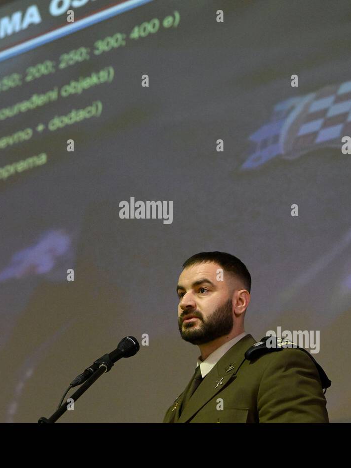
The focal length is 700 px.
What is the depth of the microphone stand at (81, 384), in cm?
210.4
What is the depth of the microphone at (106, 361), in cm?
216.4
